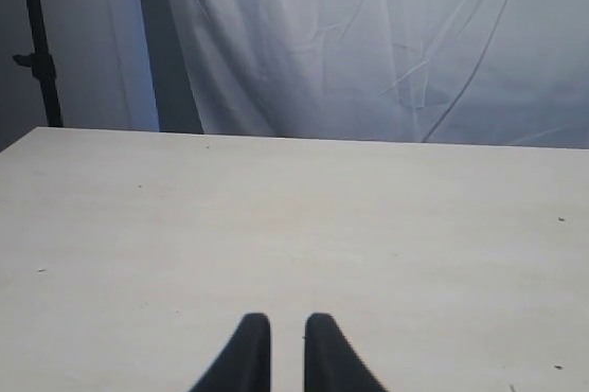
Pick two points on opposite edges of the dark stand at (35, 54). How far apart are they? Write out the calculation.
Real span ≈ 4.6 cm
Edges: (14, 59), (48, 52)
Span in the image = √((48 − 14)² + (59 − 52)²) = 35 px
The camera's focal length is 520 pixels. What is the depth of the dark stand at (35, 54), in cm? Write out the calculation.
Distance = focal length × real span ÷ span in the image = 520 × 4.6 ÷ 35 = 68.3 cm
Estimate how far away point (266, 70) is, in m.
0.838
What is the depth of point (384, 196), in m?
0.556
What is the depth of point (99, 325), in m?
0.387
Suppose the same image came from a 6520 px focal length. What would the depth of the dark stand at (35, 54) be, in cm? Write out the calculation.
Distance = focal length × real span ÷ span in the image = 6520 × 4.6 ÷ 35 = 856.9 cm
